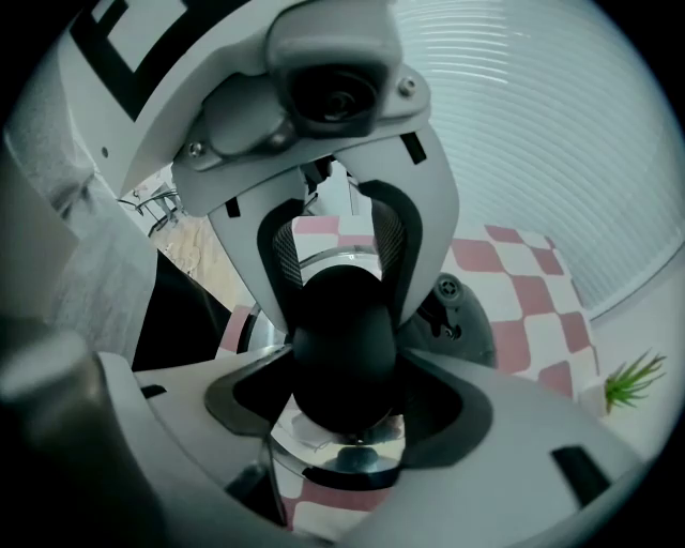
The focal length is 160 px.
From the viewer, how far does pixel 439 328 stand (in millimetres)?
105

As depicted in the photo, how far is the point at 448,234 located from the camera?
82 mm

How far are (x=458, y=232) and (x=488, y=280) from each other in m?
0.097

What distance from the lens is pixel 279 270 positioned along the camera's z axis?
3.89 inches

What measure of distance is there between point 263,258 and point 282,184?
0.043 m

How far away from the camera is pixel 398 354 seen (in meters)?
0.078

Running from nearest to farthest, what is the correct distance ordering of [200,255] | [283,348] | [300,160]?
[300,160] → [283,348] → [200,255]

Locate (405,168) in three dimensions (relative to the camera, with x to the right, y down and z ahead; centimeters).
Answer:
(2.8, -4.7, 6.5)

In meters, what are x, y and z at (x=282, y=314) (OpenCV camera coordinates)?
(-0.045, 0.031, 0.108)

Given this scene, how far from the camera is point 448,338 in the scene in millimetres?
98

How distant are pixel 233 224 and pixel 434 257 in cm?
11.6

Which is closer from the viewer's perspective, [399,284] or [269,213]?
[269,213]

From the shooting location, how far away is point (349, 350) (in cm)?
7.8

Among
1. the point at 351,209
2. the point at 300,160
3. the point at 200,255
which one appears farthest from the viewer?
the point at 200,255

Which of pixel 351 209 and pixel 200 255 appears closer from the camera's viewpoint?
pixel 351 209

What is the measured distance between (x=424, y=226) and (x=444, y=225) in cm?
1.2

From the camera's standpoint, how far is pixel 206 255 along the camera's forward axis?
5.454 feet

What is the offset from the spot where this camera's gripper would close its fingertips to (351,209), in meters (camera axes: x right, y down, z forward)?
(0.044, -0.414, 0.817)

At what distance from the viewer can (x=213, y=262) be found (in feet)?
5.130

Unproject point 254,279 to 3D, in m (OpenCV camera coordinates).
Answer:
(-0.058, 0.006, 0.096)

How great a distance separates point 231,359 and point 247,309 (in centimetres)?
16.7

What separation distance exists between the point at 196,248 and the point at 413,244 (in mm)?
2723

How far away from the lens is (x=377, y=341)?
0.267 feet

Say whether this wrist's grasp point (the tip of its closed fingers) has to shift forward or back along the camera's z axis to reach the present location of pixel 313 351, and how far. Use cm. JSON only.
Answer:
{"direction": "back", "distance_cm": 2.7}

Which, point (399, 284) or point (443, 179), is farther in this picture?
point (399, 284)

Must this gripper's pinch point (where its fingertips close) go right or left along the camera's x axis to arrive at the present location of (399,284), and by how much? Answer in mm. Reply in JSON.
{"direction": "right", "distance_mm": 42}

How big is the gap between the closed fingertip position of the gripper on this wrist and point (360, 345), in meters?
0.034
